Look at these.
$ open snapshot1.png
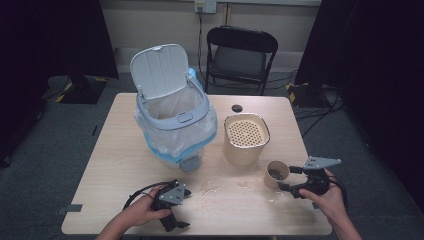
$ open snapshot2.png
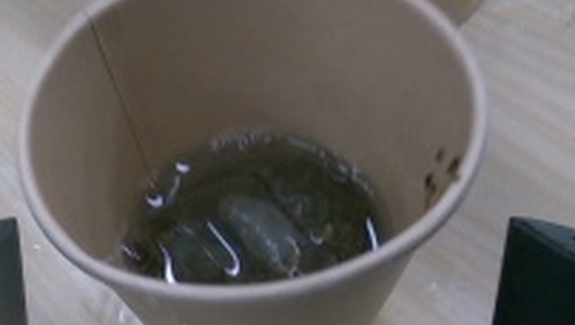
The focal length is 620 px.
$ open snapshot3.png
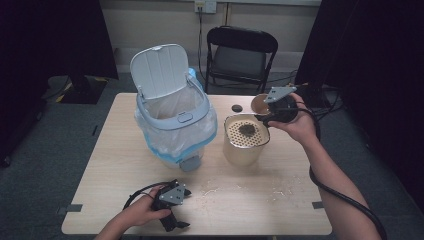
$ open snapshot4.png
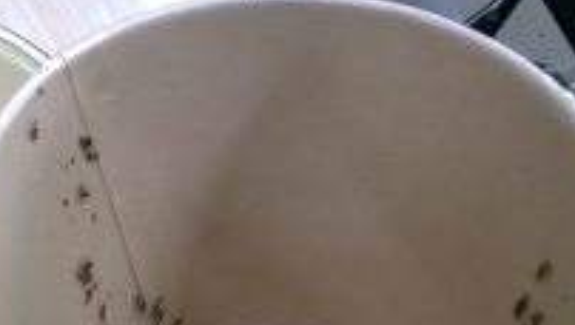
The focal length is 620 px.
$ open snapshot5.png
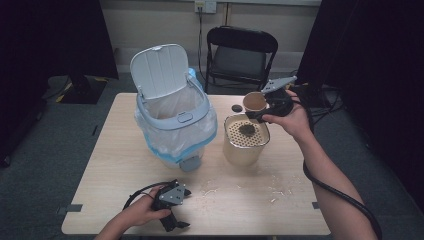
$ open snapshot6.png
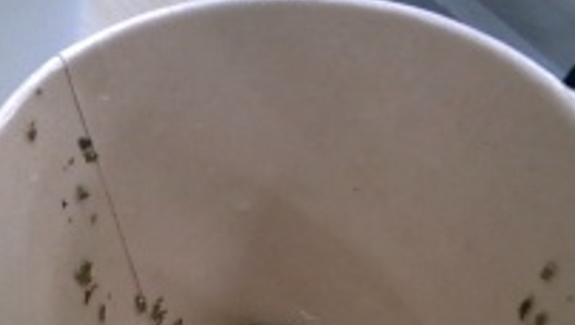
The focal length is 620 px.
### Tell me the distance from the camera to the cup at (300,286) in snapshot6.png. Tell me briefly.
Approximately 15.8 centimeters.

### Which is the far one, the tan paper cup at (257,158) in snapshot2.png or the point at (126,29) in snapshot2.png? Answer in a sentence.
The tan paper cup at (257,158) in snapshot2.png is the more distant one.

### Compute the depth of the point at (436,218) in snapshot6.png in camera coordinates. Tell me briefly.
Around 11.1 centimeters.

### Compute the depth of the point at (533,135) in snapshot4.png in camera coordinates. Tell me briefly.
About 8.9 centimeters.

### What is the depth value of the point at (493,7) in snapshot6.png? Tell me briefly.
177.0 centimeters or so.

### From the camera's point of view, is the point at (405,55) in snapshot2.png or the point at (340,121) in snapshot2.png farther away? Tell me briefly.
Looks like the point at (340,121) in snapshot2.png.

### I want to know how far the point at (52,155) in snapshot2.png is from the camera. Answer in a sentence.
It's roughly 10.5 centimeters from the lens.

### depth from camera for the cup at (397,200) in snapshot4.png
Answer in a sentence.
The camera is 12.1 centimeters from the cup at (397,200) in snapshot4.png.

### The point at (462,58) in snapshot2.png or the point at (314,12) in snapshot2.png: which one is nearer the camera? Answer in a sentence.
The point at (462,58) in snapshot2.png is in front.

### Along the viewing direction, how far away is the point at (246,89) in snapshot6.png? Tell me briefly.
10.9 centimeters from the camera.

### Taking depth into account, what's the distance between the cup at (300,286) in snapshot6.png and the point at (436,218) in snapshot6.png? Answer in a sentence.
They're about 5.7 centimeters apart.

